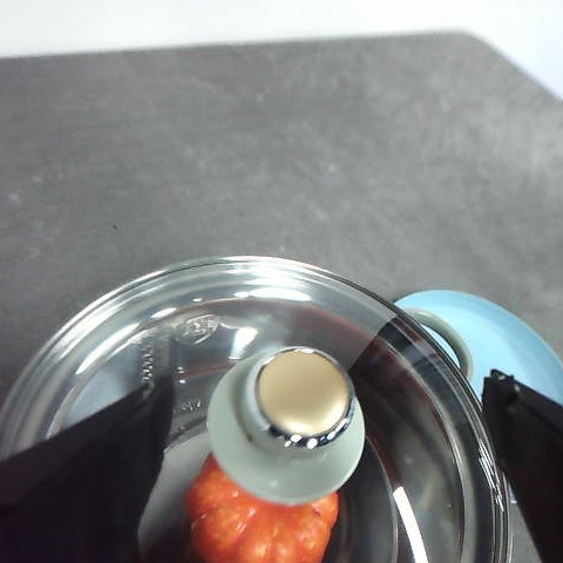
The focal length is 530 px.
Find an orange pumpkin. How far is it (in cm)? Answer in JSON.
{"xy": [262, 522], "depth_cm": 24.9}
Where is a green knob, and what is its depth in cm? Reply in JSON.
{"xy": [286, 422], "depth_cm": 20.9}
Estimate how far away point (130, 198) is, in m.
0.516
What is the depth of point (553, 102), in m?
0.940
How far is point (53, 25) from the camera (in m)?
0.592
